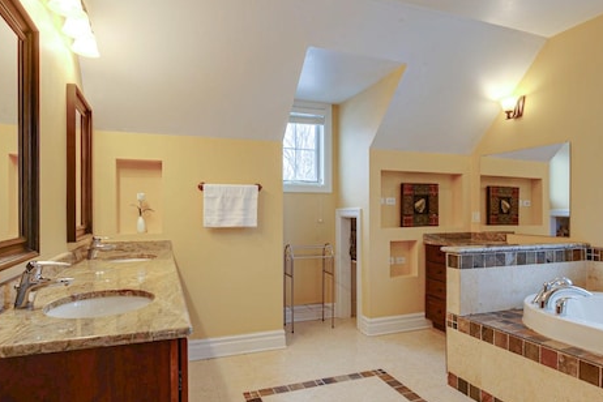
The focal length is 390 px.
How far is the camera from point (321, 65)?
322 cm

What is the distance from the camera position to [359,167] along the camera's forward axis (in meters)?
3.86

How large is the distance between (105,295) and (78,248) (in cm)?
97

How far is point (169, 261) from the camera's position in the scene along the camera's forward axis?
2406 mm

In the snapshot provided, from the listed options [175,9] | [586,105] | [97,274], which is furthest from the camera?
[586,105]

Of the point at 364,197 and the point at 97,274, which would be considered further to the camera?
the point at 364,197

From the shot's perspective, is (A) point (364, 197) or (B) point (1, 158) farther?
(A) point (364, 197)

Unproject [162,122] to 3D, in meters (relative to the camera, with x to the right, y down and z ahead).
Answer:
(-1.06, -0.61, 3.05)

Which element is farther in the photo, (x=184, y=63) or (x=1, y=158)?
(x=184, y=63)

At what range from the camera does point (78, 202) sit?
2.50 metres

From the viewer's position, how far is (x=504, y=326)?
2269 millimetres

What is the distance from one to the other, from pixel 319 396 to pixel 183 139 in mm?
2149

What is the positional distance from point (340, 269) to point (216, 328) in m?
1.52

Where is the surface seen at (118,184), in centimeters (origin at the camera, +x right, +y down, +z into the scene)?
(-144, -13, 312)

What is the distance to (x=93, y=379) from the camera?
3.25ft

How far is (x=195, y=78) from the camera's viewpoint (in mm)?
2833

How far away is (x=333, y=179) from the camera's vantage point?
14.1 feet

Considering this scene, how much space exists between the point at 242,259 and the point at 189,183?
761 millimetres

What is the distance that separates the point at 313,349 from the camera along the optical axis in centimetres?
330

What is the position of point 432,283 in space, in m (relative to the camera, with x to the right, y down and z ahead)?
(1.27, 0.80, 3.71)

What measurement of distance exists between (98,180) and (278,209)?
141 cm

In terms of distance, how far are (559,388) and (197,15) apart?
289cm

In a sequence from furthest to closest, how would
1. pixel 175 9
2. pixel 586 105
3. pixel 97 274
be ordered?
1. pixel 586 105
2. pixel 175 9
3. pixel 97 274
